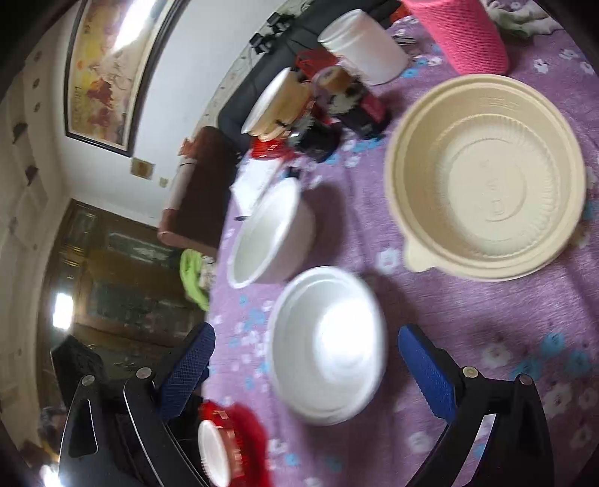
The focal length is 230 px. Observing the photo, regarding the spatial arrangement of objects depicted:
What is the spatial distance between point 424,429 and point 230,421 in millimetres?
289

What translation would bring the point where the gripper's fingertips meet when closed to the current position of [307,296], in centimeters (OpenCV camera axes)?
(0.1, 0.0, 8.5)

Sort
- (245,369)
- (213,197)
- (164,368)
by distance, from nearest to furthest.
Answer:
(164,368), (245,369), (213,197)

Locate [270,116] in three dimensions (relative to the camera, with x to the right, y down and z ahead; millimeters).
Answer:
(-56, -226, 316)

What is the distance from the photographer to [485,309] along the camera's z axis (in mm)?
115

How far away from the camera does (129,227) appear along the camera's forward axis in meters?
2.690

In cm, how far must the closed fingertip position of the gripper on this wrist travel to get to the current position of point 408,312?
8.4

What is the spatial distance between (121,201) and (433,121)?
361.9 centimetres

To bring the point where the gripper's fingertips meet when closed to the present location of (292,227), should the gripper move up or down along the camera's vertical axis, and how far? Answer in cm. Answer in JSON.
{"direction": "up", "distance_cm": 6.6}

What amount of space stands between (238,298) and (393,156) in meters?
0.348

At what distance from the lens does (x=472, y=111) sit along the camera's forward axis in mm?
115

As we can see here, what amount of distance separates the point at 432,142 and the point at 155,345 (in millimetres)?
3383

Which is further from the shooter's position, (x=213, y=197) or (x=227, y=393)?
(x=213, y=197)

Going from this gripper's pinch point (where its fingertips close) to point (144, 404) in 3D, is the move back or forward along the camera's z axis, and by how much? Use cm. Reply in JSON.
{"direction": "back", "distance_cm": 8.0}

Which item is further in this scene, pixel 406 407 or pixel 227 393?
pixel 227 393

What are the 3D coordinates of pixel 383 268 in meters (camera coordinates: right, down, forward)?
(0.067, 0.009, 0.189)

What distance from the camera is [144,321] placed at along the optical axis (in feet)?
8.254

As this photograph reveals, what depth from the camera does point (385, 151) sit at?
0.725 ft

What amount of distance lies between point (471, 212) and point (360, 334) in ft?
0.441

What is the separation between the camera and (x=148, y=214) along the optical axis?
2.788m

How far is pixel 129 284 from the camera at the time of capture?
2512mm

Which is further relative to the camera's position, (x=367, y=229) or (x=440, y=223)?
(x=367, y=229)

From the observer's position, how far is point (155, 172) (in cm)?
204.0

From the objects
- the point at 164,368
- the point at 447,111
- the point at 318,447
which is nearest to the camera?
the point at 164,368

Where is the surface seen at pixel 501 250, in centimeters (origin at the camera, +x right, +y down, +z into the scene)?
(12.9, -0.5, 11.2)

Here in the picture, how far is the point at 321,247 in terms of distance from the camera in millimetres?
261

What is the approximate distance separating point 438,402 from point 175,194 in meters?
1.572
